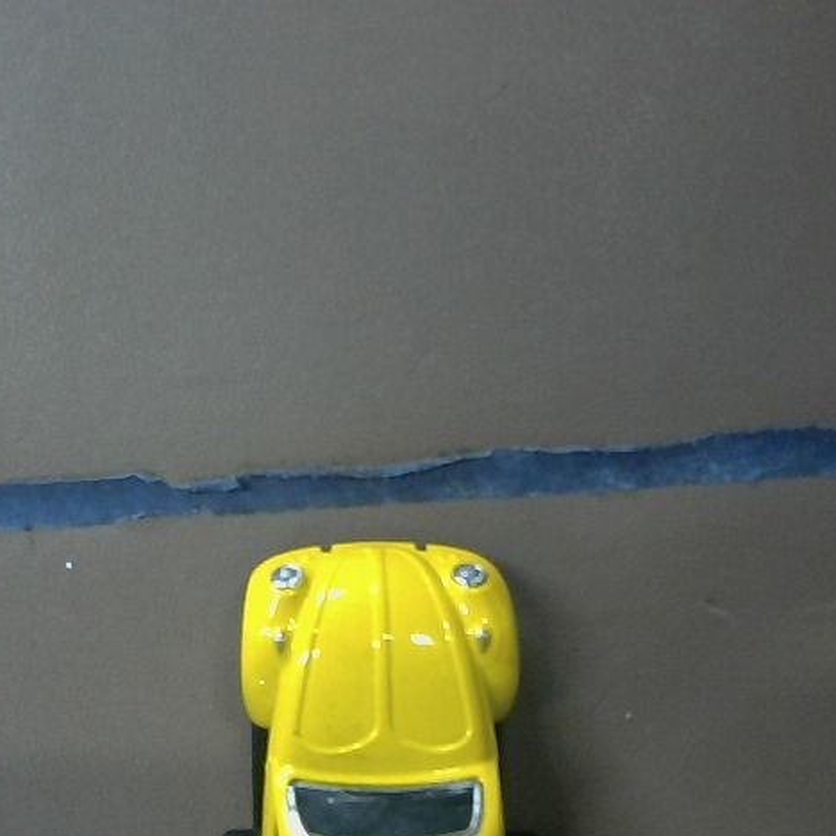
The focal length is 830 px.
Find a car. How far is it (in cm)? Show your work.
Pixel: (381, 643)
Edge pixels: (243, 699), (513, 699)
Size in the image = 513 − 243 = 270 px
Physical size ≈ 4.4 cm
Distance = focal length × physical size / size in the image = 830 × 4.4 / 270 = 13.5 cm
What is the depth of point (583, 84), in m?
0.158
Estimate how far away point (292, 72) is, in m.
0.161
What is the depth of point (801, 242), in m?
0.156
